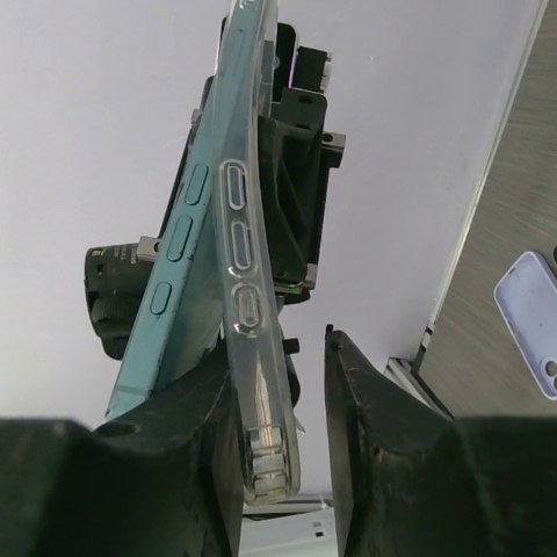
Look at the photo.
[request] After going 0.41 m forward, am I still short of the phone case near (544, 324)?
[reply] nope
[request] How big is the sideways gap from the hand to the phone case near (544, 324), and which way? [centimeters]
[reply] right 25.3 cm
